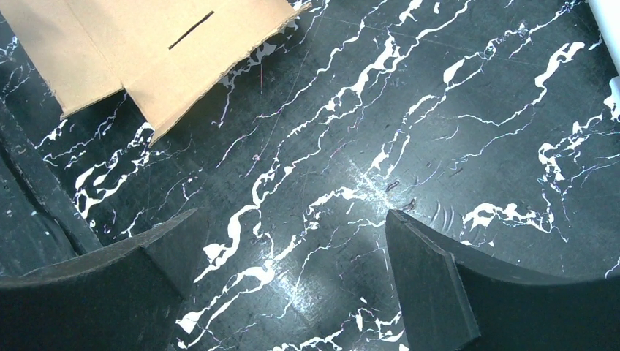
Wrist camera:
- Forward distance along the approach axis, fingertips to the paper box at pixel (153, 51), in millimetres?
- About 229 mm
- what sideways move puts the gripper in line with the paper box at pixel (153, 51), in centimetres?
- 15.1 cm left
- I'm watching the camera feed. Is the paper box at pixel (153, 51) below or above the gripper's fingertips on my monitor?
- Above
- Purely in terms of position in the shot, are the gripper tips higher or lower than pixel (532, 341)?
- Higher
